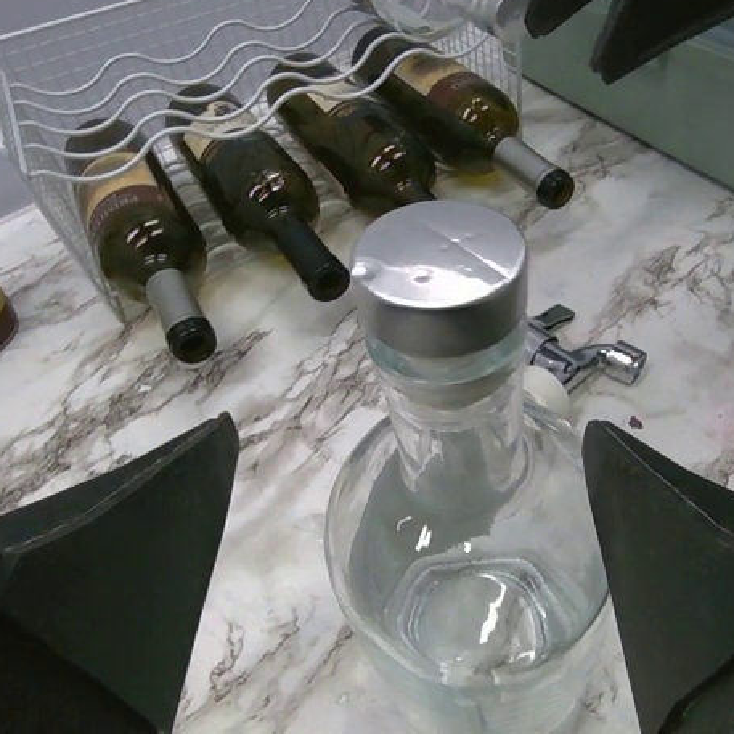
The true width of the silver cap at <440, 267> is 3cm.
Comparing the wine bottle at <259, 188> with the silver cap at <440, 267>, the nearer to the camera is the silver cap.
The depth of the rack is 52cm.
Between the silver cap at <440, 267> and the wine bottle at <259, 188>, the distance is 38cm.
